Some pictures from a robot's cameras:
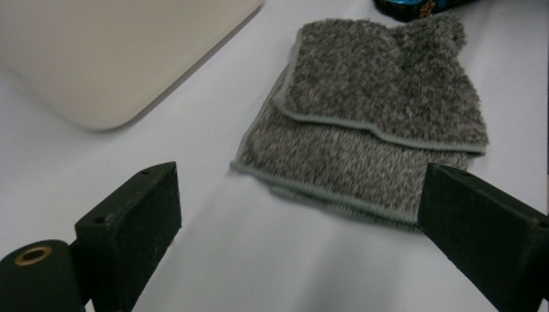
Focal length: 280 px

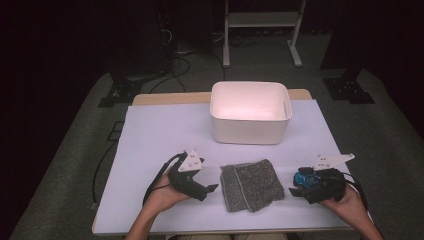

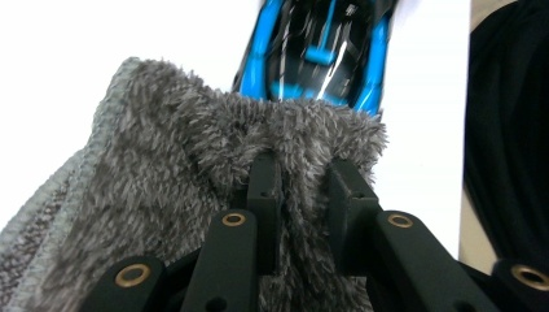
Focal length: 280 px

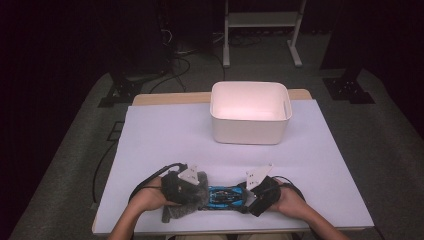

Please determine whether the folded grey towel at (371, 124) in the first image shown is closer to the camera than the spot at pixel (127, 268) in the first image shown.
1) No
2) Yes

1

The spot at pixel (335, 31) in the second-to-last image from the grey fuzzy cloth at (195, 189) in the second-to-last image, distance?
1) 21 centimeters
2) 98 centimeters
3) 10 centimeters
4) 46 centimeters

3

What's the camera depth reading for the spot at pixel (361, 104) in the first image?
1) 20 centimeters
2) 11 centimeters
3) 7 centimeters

1

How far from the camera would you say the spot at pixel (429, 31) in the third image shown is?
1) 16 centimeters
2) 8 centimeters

1

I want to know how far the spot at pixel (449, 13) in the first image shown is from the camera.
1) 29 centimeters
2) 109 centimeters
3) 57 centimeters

1

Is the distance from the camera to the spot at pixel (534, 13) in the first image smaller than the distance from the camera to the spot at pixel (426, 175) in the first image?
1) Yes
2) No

2

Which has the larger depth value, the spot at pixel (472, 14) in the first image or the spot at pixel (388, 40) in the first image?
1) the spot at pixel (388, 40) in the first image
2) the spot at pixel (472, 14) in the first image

2

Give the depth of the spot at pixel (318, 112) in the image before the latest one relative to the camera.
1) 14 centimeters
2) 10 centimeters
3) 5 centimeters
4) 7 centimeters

2

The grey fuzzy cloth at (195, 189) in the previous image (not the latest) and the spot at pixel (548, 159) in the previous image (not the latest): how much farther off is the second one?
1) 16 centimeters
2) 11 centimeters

2

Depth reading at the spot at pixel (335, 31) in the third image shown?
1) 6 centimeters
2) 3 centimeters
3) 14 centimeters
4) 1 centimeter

3

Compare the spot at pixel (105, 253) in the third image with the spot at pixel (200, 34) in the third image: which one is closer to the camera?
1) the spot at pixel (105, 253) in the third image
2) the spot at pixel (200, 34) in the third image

1

